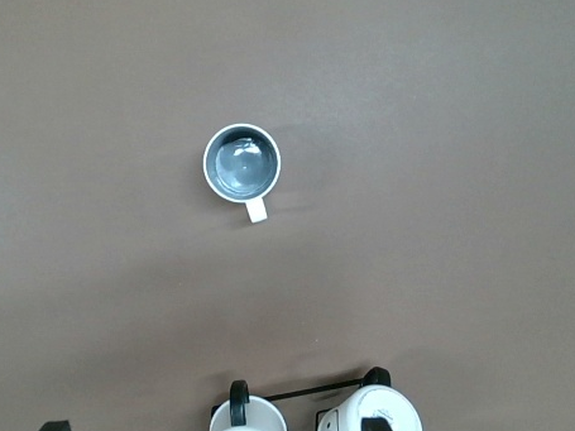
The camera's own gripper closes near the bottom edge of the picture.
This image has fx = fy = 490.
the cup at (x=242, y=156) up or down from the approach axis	up
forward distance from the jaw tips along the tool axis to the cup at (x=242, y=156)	16.7 inches
